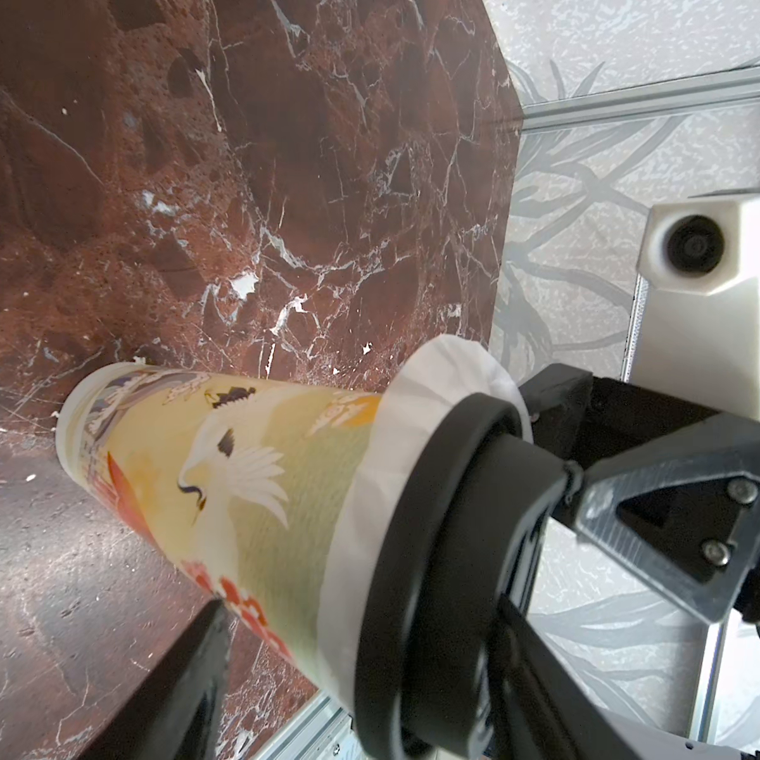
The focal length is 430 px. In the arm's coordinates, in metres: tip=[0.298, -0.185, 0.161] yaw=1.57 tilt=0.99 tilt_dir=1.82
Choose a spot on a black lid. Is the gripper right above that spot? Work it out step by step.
Black lid: pixel (452, 560)
Where the gripper would land: (109, 488)
Offset right in the image ~ 0.001 m
Offset up in the image ~ 0.023 m (measured in the arm's xy plane; from this camera angle, the point appears below the landing spot)
Image right, in the arm's axes = (cos(yaw), sin(yaw)) = (cos(1.57), sin(1.57)) = (0.001, 1.000)
Image up, in the arm's axes = (-sin(yaw), cos(yaw)) = (-1.000, 0.001)
Move = offset right * image right + offset up * image up = 0.001 * (0.001, 1.000) + 0.023 * (-1.000, 0.001) = (-0.023, 0.001) m
Goal = tip + move = (0.298, -0.185) + (-0.023, 0.001) = (0.275, -0.184) m
Length of the move = sqrt((-0.023)**2 + 0.001**2) = 0.023 m
Lined up (within 0.02 m)? 0.023 >= 0.02, so no
